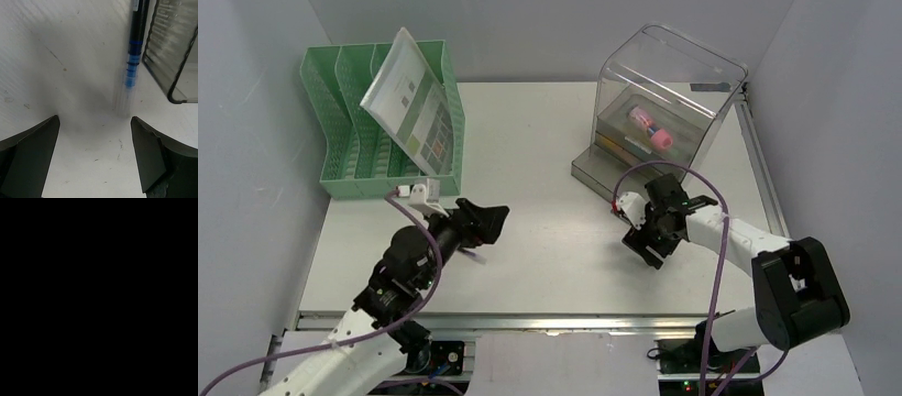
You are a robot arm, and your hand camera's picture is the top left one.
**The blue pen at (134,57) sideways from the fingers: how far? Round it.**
From here, 0.03 m to the right.

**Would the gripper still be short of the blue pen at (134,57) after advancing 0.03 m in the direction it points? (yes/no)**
no

